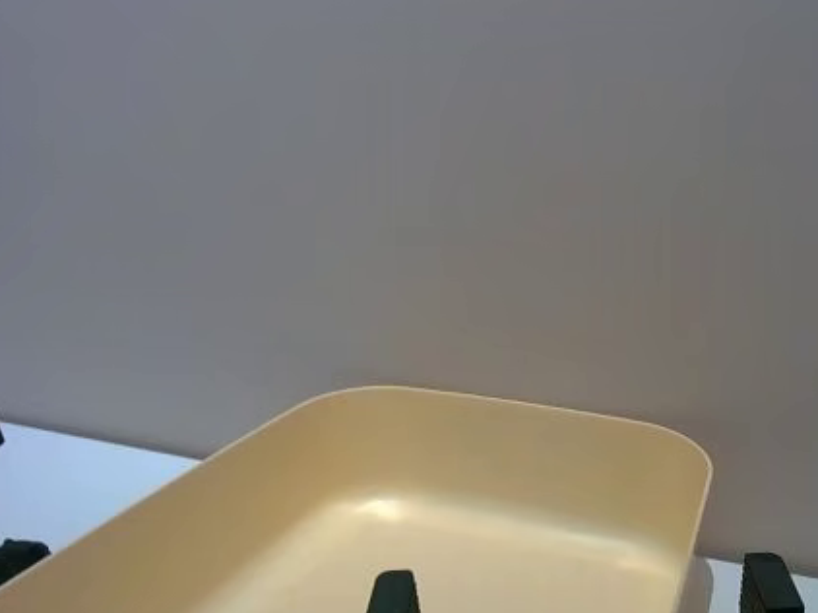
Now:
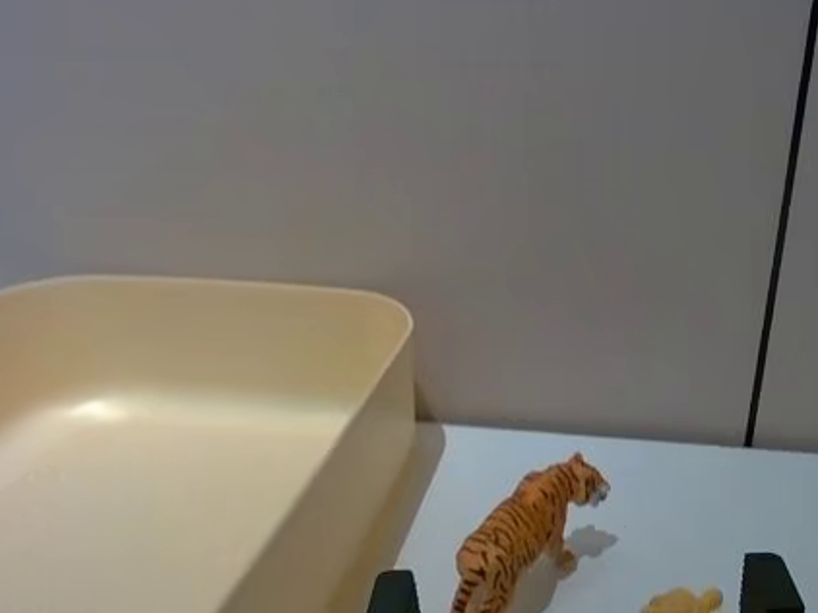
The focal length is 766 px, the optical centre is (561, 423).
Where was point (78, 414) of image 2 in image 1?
[363, 511]
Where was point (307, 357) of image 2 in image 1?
[583, 479]
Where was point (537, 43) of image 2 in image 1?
out of view
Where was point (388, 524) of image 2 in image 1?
out of view
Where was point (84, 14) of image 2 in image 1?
[445, 163]
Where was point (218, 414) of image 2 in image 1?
[488, 524]
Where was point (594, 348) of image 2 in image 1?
out of view
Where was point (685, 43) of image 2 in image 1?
out of view
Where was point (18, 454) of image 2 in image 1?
[313, 546]
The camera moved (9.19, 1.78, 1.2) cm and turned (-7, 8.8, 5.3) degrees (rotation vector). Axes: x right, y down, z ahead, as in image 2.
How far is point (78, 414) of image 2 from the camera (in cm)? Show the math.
In image 1: (363, 511)
Lens distortion: small
Without the rotation = (363, 511) rotated by (7, -8.8, -5.3) degrees = (239, 443)
Disparity in x = 239 − 78 = 161 px
Pixels from centre = 239 − 561 = -322 px
Depth = (focal length × move right − pixels from centre × move ahead) ÷ disparity = (766 × 9.19 − (-322) × 1.2) ÷ 161 = (7039.54 − (-386.4)) ÷ 161 = 7425.94 ÷ 161 = 46.1 cm
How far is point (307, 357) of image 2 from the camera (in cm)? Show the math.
In image 1: (583, 479)
Lens distortion: small
Without the rotation = (583, 479) rotated by (7, -8.8, -5.3) degrees = (466, 388)
Disparity in x = 466 − 307 = 159 px
Pixels from centre = 466 − 561 = -95 px
Depth = (focal length × move right − pixels from centre × move ahead) ÷ disparity = (766 × 9.19 − (-95) × 1.2) ÷ 159 = (7039.54 − (-114)) ÷ 159 = 7153.54 ÷ 159 = 45.0 cm
